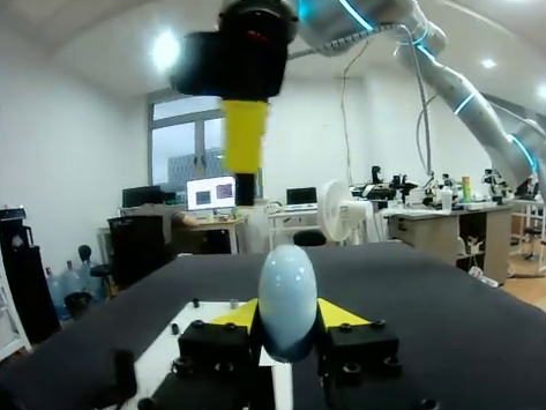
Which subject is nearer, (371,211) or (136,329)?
(136,329)

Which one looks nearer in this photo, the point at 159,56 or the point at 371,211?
the point at 371,211

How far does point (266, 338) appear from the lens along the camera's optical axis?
94 mm

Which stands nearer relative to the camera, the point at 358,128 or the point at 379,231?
the point at 379,231

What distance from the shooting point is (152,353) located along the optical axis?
7.98 inches

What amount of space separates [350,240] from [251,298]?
3.402 feet

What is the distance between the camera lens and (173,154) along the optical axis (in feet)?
10.064

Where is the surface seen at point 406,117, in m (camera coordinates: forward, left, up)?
(2.508, -1.620, 1.088)

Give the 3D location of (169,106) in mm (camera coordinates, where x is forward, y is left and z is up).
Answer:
(3041, 1492, 1394)

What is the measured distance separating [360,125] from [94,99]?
10.583 ft

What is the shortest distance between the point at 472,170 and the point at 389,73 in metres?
1.685

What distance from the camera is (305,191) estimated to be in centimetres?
245.0

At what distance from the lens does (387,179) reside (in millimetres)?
2553

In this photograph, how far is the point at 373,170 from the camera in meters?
1.924

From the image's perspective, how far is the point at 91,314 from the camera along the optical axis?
0.284m

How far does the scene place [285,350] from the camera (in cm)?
9.1

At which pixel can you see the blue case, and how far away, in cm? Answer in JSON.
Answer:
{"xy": [288, 302], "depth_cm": 9.1}

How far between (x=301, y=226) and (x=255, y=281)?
1958mm
